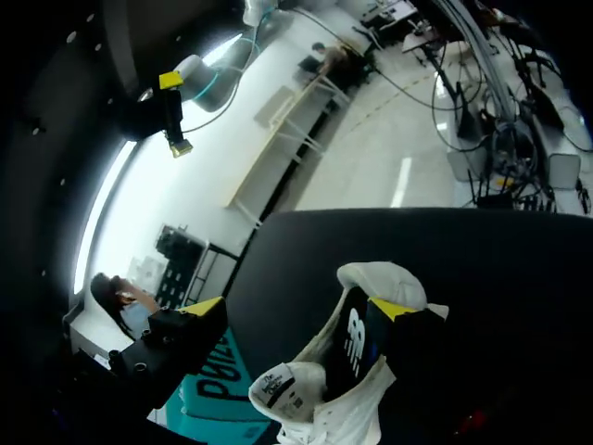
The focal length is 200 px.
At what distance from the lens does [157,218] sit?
228.5cm

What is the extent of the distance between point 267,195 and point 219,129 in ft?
4.421

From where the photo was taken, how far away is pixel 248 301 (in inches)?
20.37

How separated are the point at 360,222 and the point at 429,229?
0.132 m

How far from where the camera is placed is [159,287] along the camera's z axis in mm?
2015

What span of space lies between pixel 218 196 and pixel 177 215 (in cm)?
67.6

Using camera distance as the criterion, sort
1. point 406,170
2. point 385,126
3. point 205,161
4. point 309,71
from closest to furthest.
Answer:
point 406,170, point 385,126, point 205,161, point 309,71

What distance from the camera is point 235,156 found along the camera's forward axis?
2.764 meters

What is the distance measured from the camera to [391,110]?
71.11 inches

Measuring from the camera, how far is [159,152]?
88.92 inches

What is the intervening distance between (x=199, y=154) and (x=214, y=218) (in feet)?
3.286

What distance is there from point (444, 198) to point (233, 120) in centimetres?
304.5

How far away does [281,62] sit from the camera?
294.6cm

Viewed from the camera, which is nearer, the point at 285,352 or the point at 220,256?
the point at 285,352

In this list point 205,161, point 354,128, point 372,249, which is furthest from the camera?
point 205,161

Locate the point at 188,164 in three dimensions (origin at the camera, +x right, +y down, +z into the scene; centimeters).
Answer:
(-159.9, -92.2, 246.0)

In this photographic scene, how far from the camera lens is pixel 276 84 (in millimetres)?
2976

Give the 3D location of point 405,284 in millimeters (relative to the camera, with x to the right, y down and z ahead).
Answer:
(76, 40, 119)

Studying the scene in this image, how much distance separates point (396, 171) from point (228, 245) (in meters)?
2.398

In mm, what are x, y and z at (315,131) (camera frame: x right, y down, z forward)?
(347, -1832, 3413)

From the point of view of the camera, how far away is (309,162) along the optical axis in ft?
9.922

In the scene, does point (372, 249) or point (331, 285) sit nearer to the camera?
point (372, 249)
